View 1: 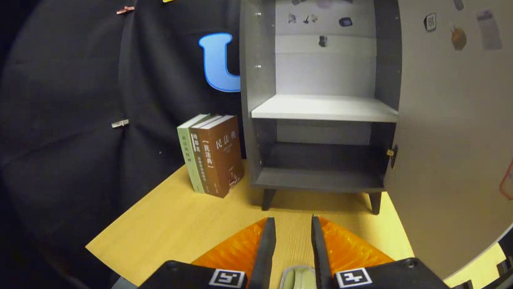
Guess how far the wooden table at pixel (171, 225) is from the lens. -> roughly 547 millimetres
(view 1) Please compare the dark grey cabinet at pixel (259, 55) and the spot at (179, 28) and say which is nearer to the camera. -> the dark grey cabinet at pixel (259, 55)
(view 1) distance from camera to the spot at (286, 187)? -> roughly 505 millimetres
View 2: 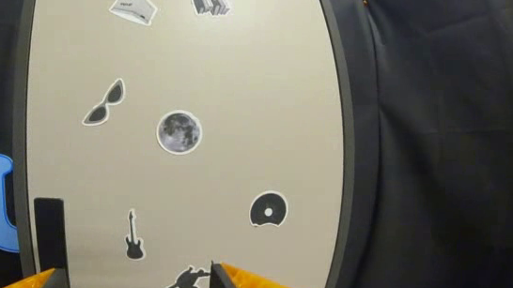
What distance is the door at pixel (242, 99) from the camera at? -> roughly 319 millimetres
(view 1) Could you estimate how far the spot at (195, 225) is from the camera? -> roughly 543 millimetres
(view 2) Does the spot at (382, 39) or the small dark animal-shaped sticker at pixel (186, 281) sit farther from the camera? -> the spot at (382, 39)
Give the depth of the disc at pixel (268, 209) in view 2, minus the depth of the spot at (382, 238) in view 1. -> -68 millimetres
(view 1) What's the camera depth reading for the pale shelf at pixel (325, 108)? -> roughly 464 millimetres
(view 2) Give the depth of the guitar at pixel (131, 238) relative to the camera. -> roughly 281 millimetres
